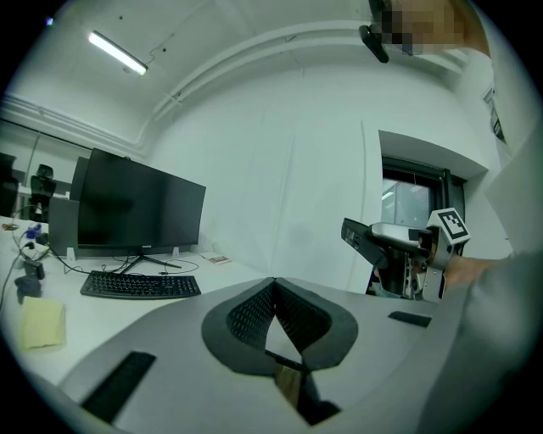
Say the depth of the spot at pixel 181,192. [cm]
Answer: I'd say 58.7 centimeters.
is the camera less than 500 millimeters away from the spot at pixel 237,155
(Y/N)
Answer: N
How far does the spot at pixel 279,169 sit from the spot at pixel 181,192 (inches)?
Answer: Around 24.3 inches, point to point.
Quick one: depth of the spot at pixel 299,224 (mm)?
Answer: Close to 746 millimeters.
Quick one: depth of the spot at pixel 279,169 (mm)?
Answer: Depth: 845 millimeters.
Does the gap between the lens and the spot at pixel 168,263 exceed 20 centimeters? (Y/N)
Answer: Y
